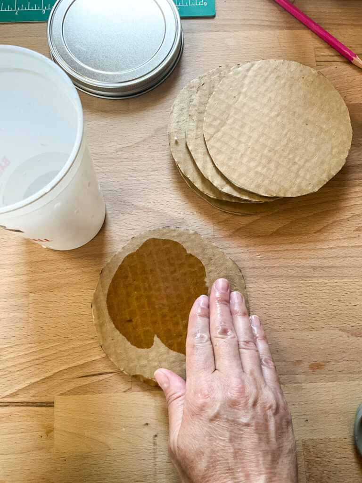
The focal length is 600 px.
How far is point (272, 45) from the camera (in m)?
0.463
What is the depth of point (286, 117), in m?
0.432
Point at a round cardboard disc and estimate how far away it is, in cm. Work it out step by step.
Location: (156, 298)
Endpoints: (114, 362), (198, 233)
Size in the image = √((198 - 114)² + (362 - 233)²) = 154 px
Real size ≈ 10.8 cm
Depth = focal length × real size / size in the image = 600 × 10.8 / 154 = 42.1 cm
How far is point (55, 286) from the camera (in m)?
0.423
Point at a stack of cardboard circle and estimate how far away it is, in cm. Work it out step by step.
Location: (258, 134)
Endpoints: (169, 145), (349, 120)
Size in the image = √((349 - 169)² + (145 - 120)²) = 182 px
Real size ≈ 13.0 cm
Depth = focal length × real size / size in the image = 600 × 13.0 / 182 = 42.9 cm
